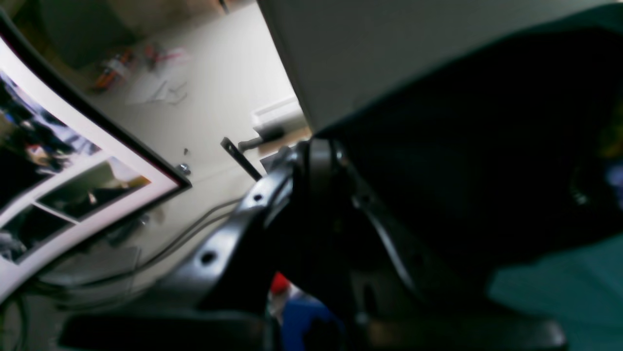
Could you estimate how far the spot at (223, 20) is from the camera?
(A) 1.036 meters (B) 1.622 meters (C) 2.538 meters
A
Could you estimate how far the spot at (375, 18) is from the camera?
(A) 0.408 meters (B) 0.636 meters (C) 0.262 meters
A
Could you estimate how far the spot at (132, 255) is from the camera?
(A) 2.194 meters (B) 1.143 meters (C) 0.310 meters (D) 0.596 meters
D
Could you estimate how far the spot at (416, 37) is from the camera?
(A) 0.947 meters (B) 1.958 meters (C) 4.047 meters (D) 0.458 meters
D
